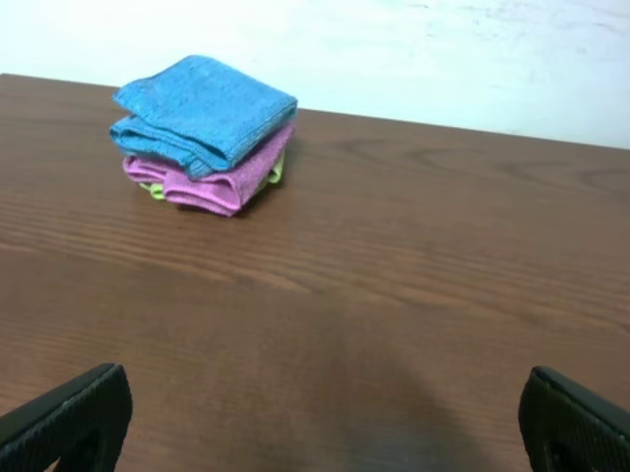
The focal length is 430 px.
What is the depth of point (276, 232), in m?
0.383
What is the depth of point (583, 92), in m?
0.561
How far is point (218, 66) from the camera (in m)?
0.437
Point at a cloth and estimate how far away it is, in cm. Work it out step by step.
Location: (206, 112)
Endpoints: (123, 88), (260, 141)
Size in the image = √((260 − 123)² + (141 − 88)²) = 147 px
Physical size ≈ 13.0 cm
Depth = focal length × physical size ÷ size in the image = 430 × 13.0 ÷ 147 = 38.0 cm
